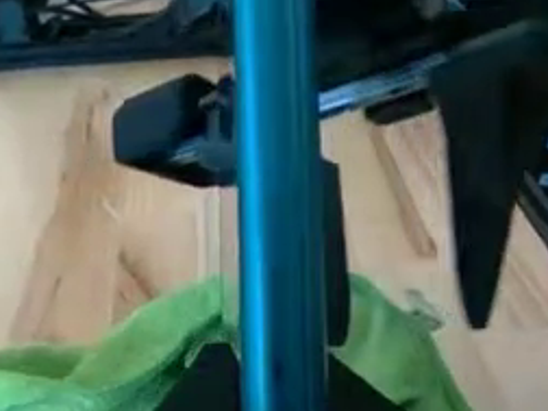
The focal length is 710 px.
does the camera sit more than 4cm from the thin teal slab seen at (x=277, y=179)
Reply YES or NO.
YES.
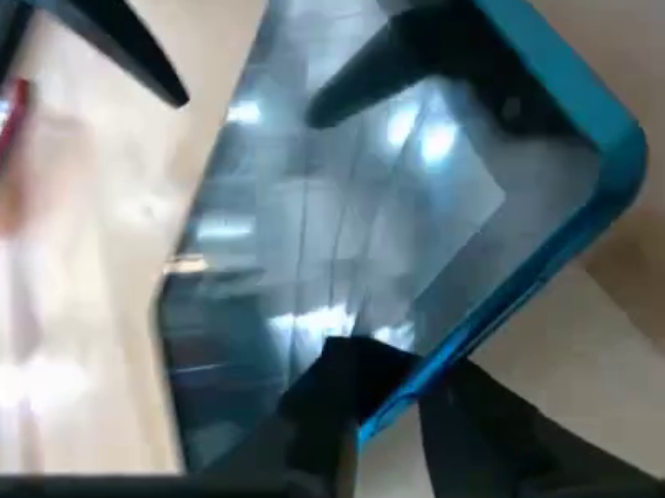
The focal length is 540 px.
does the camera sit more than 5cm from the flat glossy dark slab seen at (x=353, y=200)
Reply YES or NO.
YES.
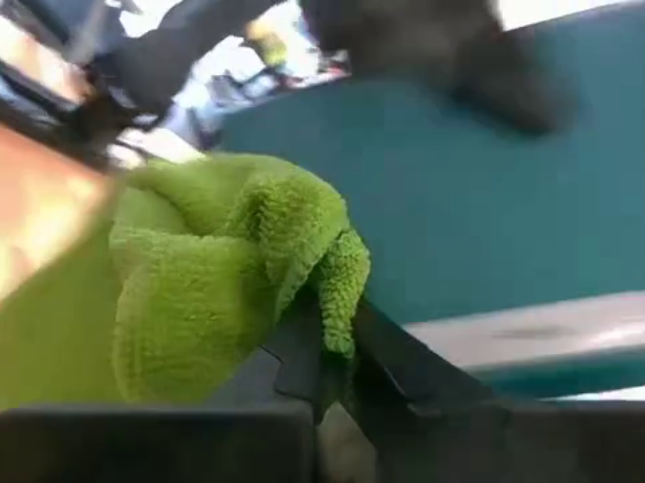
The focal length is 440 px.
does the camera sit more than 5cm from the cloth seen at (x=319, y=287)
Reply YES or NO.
YES.
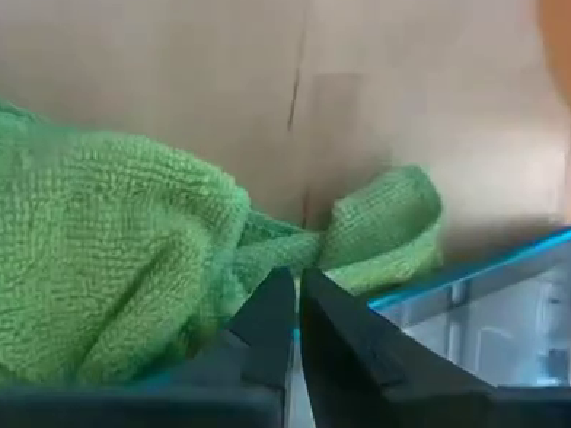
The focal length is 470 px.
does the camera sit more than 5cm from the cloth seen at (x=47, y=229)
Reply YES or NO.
YES.
